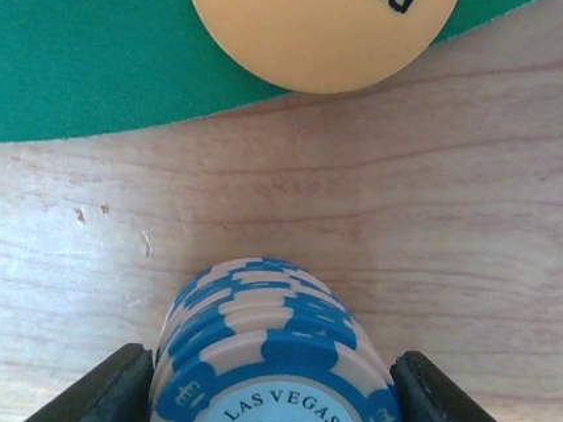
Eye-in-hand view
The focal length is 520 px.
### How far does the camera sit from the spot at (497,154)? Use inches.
4in, roughly.

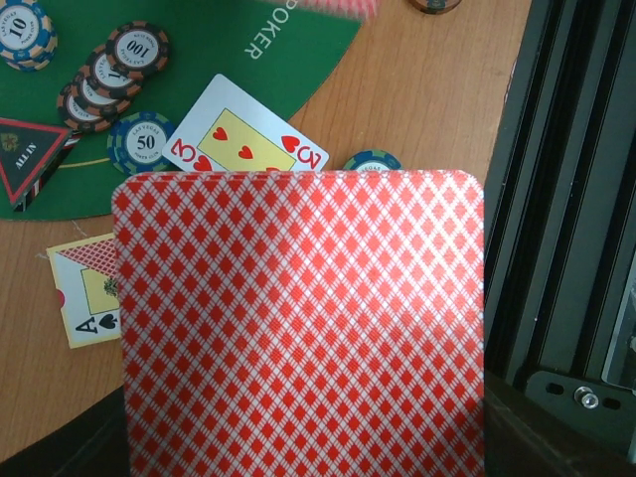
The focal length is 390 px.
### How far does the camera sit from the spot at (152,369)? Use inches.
3in, roughly.

